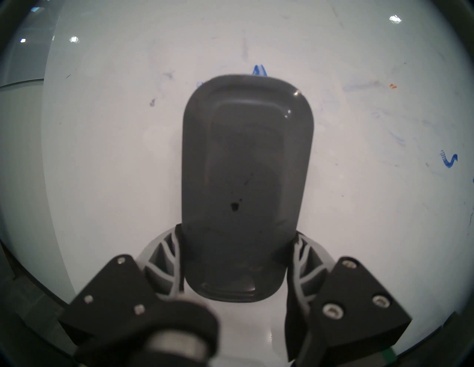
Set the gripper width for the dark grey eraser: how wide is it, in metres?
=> 0.063 metres
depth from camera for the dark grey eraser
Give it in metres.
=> 0.087 metres
